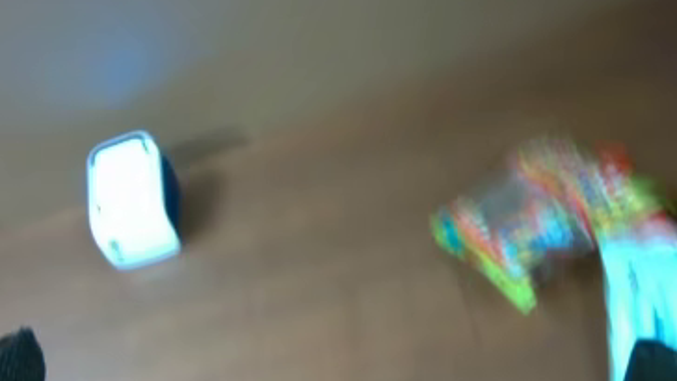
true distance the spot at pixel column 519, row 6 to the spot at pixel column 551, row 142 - 20.4 cm
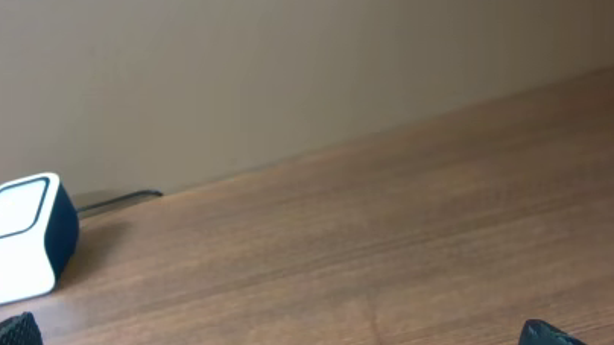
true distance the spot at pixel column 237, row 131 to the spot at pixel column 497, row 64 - 34.4 cm
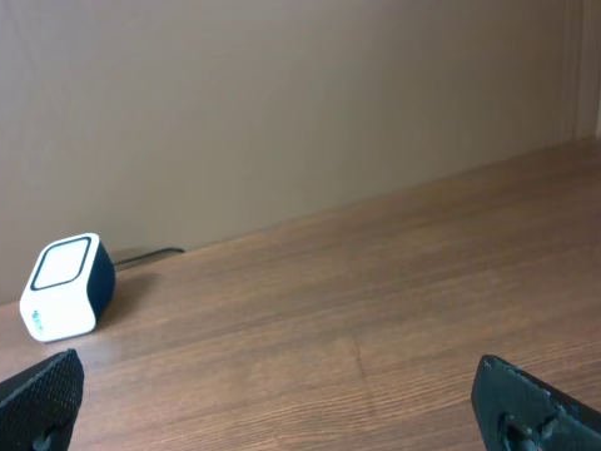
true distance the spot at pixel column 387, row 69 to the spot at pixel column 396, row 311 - 35.6 cm
